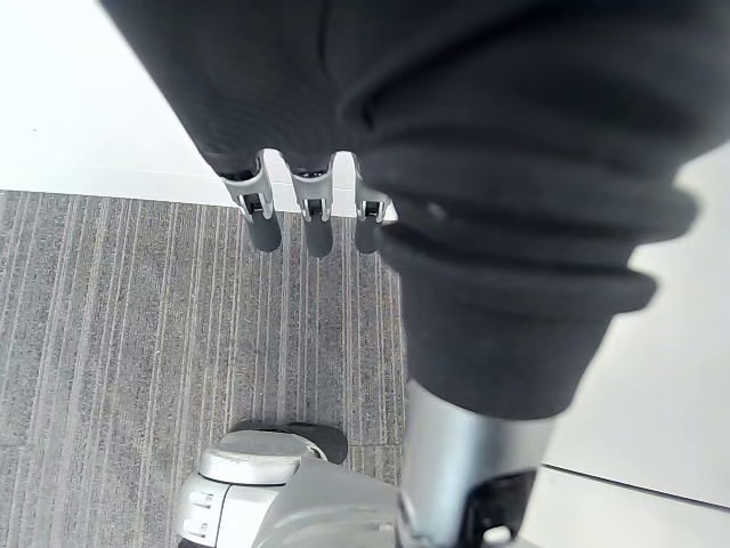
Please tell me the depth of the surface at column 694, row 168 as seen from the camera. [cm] approximately 19.8 cm
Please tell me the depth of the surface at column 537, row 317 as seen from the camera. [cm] approximately 6.5 cm
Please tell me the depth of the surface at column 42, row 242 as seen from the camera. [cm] approximately 52.7 cm
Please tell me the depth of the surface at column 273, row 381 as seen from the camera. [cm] approximately 55.7 cm
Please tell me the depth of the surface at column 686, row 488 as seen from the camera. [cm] approximately 19.7 cm
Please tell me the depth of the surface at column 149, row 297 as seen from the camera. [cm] approximately 54.4 cm
